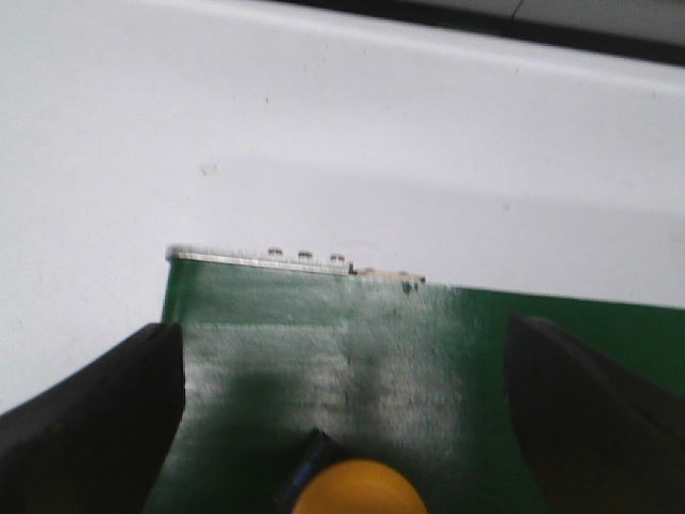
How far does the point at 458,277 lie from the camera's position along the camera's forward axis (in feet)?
1.005

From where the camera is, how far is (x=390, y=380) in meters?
0.220

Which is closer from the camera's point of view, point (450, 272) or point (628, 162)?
point (450, 272)

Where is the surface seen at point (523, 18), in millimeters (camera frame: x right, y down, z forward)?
(121, -143, 354)

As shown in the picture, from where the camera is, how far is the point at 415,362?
0.223 m

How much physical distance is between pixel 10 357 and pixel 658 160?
0.398 meters

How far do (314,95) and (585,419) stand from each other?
0.913 feet

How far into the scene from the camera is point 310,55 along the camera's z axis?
0.340m

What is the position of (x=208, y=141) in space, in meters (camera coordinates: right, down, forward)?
(-0.081, -0.054, 0.313)

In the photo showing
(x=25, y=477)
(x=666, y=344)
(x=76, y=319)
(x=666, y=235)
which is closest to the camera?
(x=25, y=477)

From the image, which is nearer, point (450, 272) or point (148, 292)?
point (148, 292)

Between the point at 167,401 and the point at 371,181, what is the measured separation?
23.1cm

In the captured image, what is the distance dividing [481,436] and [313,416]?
0.070 metres

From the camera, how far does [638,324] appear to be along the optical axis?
0.782 feet

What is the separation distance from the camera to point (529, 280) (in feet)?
1.017

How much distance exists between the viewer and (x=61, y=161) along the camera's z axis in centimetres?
29.9

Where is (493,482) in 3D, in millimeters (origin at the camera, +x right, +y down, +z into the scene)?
(61, 100, 213)

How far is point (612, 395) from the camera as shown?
7.9 cm

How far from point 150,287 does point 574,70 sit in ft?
1.004

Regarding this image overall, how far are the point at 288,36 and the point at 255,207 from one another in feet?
0.390

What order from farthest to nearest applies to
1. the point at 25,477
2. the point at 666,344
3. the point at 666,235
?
the point at 666,235
the point at 666,344
the point at 25,477

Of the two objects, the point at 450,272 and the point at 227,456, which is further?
the point at 450,272

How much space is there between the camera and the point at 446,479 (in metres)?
0.212
